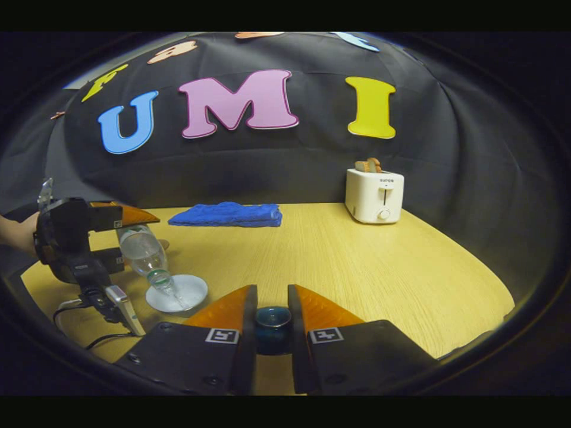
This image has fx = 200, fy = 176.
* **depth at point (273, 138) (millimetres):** 566
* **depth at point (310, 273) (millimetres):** 304
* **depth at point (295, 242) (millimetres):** 419
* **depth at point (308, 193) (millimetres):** 672
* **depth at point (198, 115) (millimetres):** 507
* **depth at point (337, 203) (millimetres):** 693
